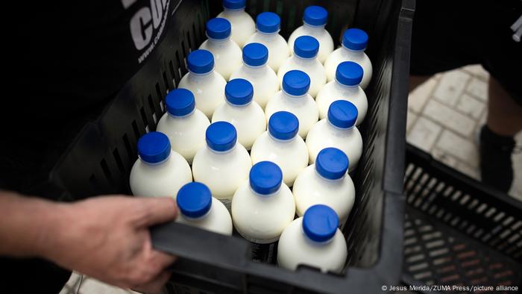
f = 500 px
**what is distance of the black plastic crate at pixel column 458, row 229 to the camera**
1044 mm

**what is distance of the white milk at pixel column 262, row 210 to the camera**
631 mm

**what is distance of the crate handle to the camera**
519 mm

**what is distance of the shoe to the camera**
1161 mm

**what is distance of the spot at pixel column 447, row 133 to the camera**
1276 mm

**what is distance of the spot at pixel column 420, row 63 to the camera**
1015 mm

